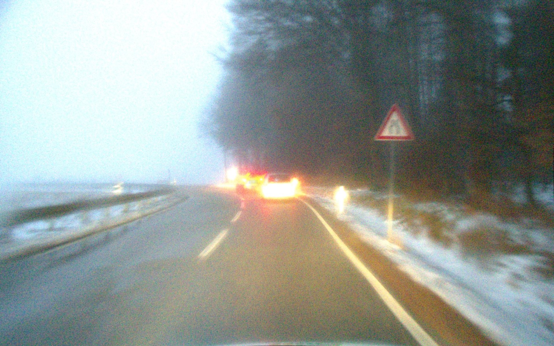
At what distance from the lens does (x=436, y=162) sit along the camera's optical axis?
18.7 metres

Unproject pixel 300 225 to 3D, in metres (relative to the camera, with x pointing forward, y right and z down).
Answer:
(13.36, 0.54, 1.51)

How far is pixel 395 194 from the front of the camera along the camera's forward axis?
23555 mm

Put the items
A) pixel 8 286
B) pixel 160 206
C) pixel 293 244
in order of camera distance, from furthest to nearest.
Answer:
1. pixel 160 206
2. pixel 293 244
3. pixel 8 286

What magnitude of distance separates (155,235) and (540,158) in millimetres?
8695

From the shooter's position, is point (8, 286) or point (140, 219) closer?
point (8, 286)

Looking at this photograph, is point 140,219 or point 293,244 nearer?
point 293,244

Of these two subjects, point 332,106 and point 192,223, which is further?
point 332,106

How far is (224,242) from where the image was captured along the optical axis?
10.4 metres

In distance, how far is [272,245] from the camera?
31.8 feet

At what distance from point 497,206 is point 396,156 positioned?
9.61 meters

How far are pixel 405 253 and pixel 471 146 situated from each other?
777 centimetres

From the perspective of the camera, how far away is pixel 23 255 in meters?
8.42

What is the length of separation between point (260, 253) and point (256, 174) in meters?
25.7

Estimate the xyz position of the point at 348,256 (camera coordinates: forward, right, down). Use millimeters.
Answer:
(8569, 1228, 1516)

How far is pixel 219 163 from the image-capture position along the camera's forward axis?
53.8m

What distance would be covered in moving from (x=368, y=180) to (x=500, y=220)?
69.9 ft

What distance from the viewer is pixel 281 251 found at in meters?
8.93

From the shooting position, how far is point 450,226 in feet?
41.5

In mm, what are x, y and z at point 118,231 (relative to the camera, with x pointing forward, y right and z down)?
(12756, -4458, 1591)

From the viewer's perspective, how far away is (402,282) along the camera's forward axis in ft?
21.3

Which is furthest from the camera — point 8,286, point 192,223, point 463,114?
point 463,114

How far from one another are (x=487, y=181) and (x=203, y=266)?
1030cm
